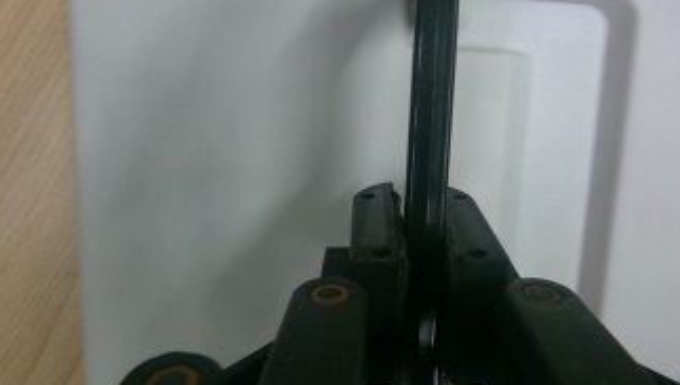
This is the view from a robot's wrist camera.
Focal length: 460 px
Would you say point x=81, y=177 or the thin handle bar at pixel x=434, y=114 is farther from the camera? point x=81, y=177
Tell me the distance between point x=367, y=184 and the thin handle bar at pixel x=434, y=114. ~6.2 centimetres
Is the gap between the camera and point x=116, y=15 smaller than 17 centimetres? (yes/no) yes
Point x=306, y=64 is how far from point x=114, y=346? ~10.9 centimetres
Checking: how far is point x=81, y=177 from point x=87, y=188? ~0.4 centimetres
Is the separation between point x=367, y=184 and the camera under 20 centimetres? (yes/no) yes
